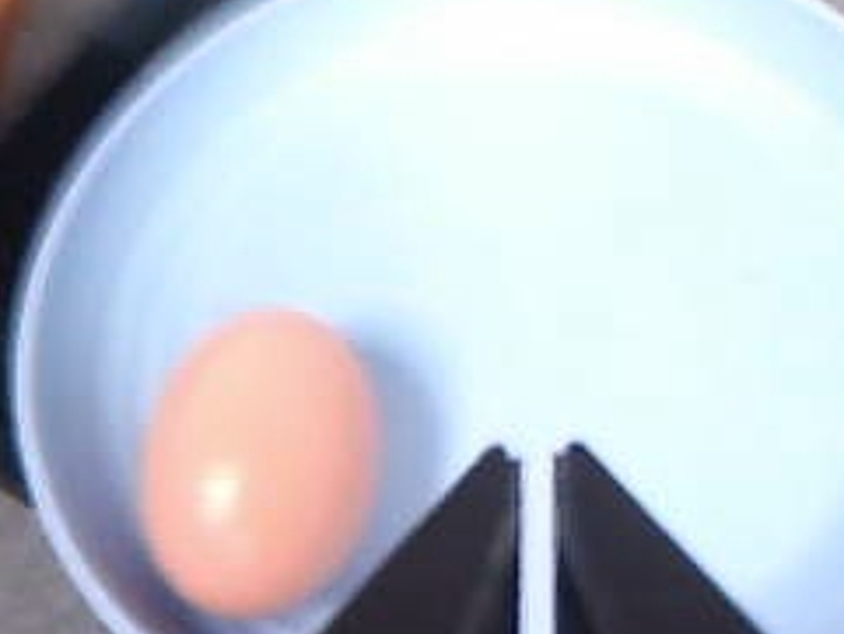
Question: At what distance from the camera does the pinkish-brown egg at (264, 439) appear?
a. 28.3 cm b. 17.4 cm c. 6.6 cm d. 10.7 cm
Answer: a.

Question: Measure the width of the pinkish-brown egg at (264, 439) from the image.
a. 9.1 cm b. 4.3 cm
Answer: b.

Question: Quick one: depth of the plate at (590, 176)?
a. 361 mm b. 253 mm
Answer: a.

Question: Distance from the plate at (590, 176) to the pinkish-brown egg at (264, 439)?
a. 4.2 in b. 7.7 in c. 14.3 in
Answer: a.

